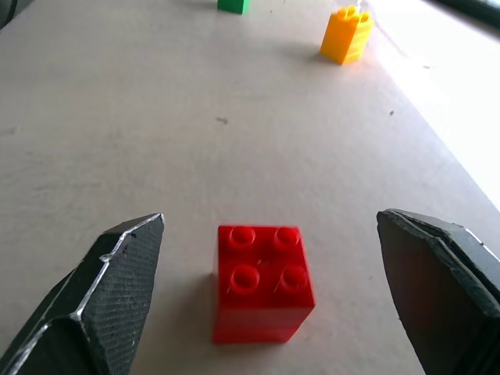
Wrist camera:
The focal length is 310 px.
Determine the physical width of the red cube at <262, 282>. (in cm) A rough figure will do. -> 3 centimeters
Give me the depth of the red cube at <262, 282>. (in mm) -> 98 millimeters
